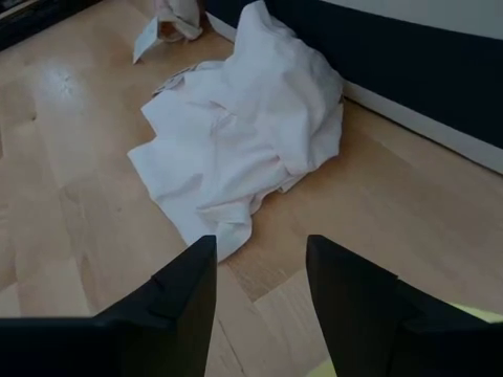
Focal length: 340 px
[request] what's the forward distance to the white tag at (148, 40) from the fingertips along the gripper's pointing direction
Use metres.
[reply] 0.308 metres.
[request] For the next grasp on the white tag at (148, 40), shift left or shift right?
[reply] Left.
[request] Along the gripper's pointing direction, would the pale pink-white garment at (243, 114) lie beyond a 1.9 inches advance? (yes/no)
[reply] Yes.
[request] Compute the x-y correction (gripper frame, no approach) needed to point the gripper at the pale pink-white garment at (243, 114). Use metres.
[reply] Left: 0.002 metres and up: 0.026 metres.
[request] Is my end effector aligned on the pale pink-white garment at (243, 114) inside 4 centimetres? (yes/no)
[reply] Yes.
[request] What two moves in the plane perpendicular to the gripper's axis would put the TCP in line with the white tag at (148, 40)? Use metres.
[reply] Left: 0.100 metres and up: 0.079 metres.
